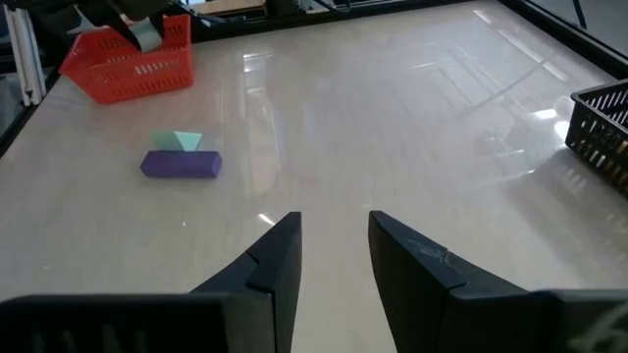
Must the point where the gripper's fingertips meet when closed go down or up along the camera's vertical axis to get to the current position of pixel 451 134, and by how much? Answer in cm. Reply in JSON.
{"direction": "up", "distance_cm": 5.8}

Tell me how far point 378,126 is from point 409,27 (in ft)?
0.777

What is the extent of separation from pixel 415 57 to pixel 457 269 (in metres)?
0.414

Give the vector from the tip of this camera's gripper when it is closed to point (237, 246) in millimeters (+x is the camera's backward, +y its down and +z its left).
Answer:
(-149, 41, 71)

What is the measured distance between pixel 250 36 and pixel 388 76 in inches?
9.58

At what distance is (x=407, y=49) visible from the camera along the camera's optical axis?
0.441 meters

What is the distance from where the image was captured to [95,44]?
0.440 m

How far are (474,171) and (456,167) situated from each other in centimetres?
1.5

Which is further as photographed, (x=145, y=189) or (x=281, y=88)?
(x=281, y=88)

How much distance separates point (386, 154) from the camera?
0.312 m

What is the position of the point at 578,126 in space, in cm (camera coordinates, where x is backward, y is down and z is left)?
(-27.3, -4.1, -23.0)

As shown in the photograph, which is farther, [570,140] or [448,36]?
[448,36]

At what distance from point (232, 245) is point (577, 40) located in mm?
488

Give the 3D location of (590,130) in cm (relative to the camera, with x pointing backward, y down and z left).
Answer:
(-26.3, -3.5, -23.2)

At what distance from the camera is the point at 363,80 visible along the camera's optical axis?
400 millimetres

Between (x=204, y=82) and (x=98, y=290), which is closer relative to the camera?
(x=98, y=290)

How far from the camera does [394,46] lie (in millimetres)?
451

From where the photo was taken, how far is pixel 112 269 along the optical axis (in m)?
0.254

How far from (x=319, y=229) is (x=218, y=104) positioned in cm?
22.2

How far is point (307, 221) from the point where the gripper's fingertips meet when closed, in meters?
0.162

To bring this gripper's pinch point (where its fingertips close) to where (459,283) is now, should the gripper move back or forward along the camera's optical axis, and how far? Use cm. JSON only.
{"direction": "back", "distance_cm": 4.8}

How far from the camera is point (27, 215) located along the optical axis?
0.300m

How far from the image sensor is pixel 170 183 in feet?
1.021

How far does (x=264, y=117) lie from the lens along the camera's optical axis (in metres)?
0.369

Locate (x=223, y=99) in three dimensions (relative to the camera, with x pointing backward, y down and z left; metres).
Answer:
(-0.401, -0.093, 0.112)

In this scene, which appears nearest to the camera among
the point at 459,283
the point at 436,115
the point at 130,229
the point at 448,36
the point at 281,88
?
the point at 459,283

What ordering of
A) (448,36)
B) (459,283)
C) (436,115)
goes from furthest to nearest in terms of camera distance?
(448,36), (436,115), (459,283)
